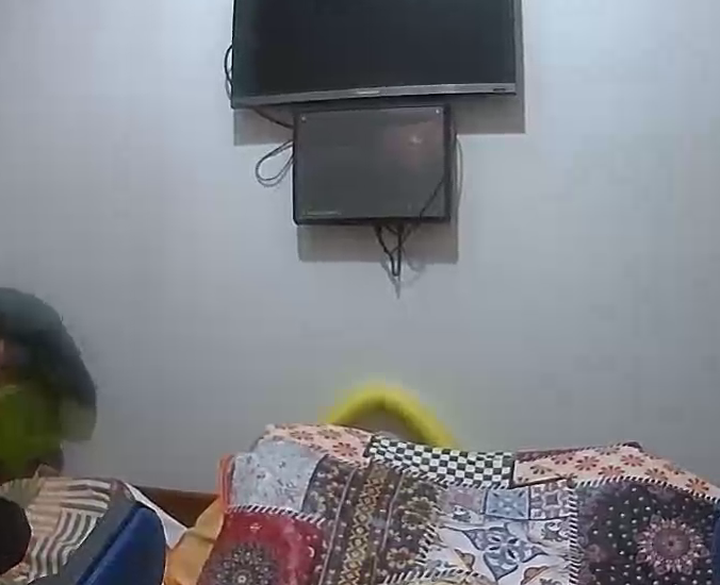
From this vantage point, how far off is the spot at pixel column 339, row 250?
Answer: Approximately 1.715 m
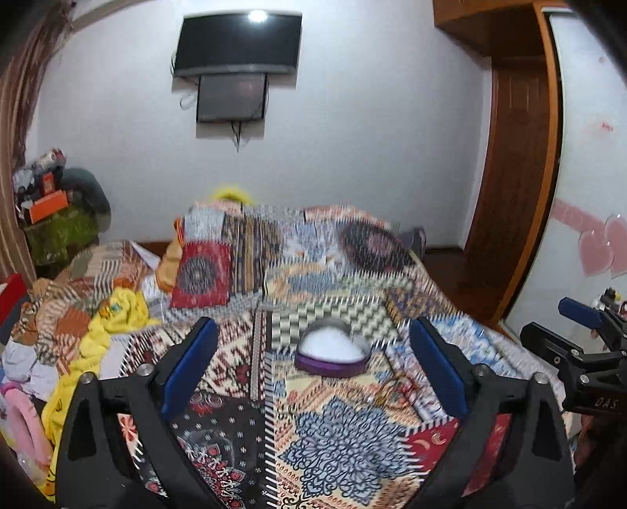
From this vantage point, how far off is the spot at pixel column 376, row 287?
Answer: Approximately 0.491 m
